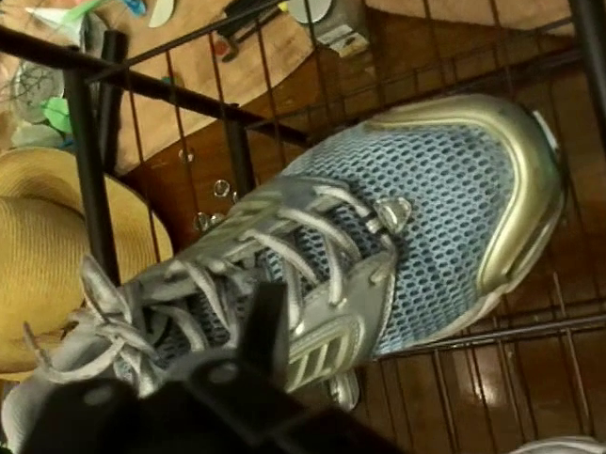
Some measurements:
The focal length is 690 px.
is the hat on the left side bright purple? no, it's tan
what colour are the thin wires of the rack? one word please black
Looking at this photo, what's the depth of pixel <327, 398>, in cm? Tell me briefly. The depth is 65.6 cm.
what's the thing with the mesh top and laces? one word shoe
